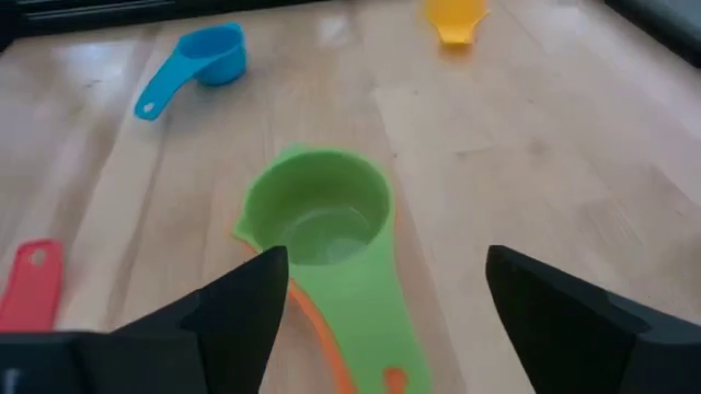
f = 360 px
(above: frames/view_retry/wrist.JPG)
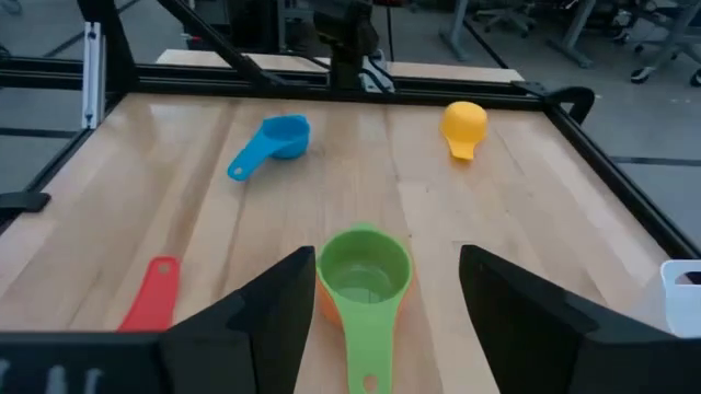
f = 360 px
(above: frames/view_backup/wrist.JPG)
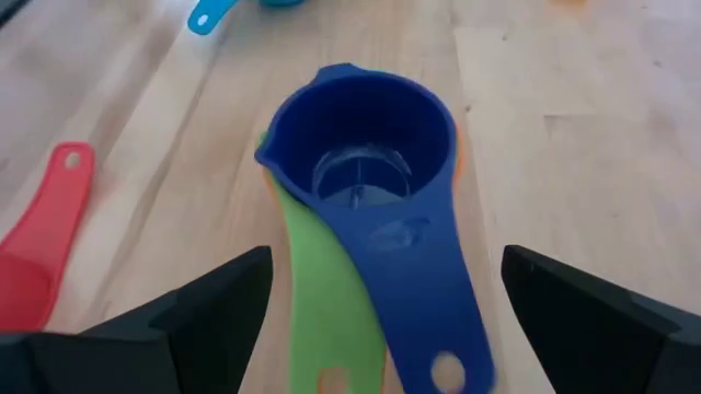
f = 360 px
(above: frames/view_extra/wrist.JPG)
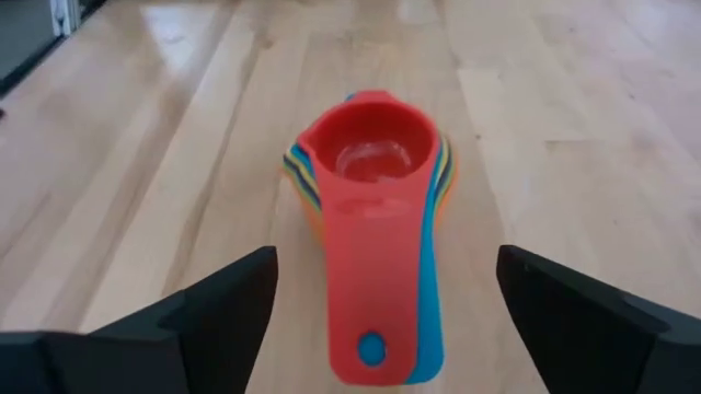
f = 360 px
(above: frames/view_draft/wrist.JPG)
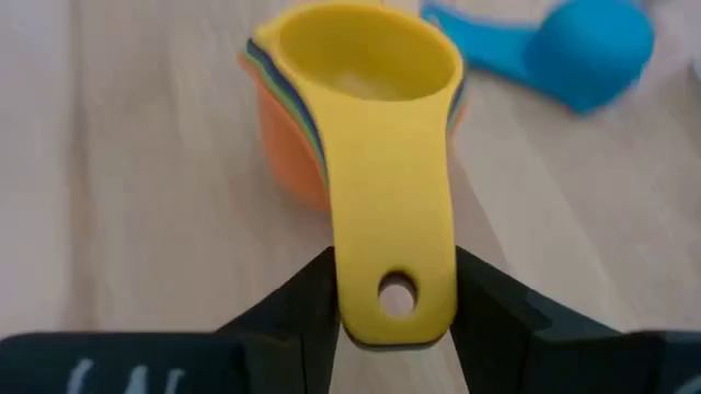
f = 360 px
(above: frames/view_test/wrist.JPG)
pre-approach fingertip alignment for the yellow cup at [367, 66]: 0.2 in left and 2.2 in up
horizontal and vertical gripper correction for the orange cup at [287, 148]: 1.5 in left and 0.9 in up
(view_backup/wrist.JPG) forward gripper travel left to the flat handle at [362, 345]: 3.9 in
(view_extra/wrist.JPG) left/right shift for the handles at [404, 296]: 0.2 in right
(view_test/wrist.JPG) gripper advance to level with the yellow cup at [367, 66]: 2.1 in
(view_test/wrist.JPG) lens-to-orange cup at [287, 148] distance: 5.9 in
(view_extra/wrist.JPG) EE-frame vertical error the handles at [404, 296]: 0.4 in down
